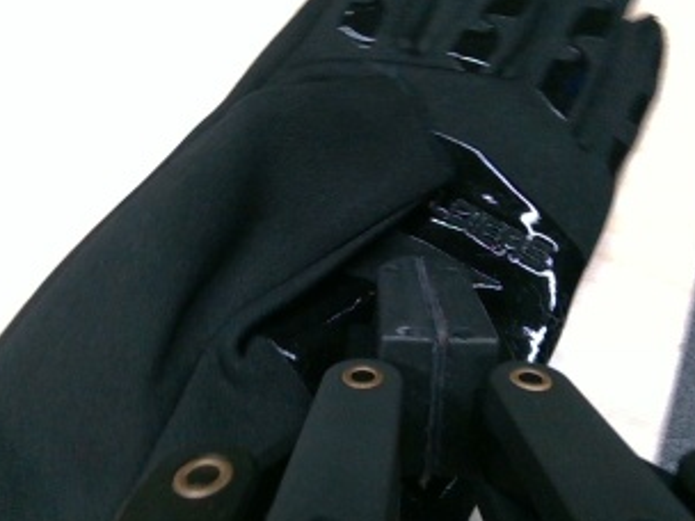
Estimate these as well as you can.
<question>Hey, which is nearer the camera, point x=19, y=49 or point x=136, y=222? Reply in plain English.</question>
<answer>Between point x=136, y=222 and point x=19, y=49, the nearer to the camera turns out to be point x=136, y=222.</answer>
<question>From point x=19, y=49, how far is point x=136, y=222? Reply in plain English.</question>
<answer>Taking depth into account, point x=19, y=49 and point x=136, y=222 are 85 mm apart.</answer>
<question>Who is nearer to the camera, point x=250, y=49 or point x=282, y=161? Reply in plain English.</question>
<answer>Point x=250, y=49 and point x=282, y=161 differ in depth, and the closer of them is point x=282, y=161.</answer>
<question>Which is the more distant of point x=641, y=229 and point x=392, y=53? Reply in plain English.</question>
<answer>Checking point x=641, y=229 against point x=392, y=53, the farther from the camera turns out to be point x=392, y=53.</answer>
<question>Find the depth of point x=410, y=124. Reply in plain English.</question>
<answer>The distance from the camera to point x=410, y=124 is 138 mm.</answer>
